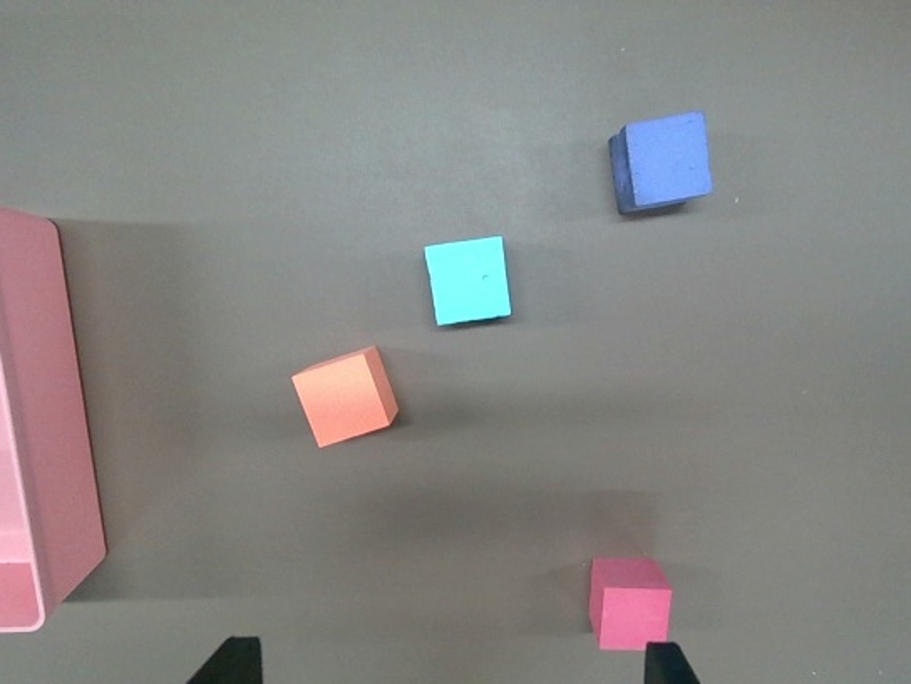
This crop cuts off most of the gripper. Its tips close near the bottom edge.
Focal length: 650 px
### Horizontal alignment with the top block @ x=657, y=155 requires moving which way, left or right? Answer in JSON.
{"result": "right"}

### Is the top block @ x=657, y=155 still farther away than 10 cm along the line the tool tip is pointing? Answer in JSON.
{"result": true}

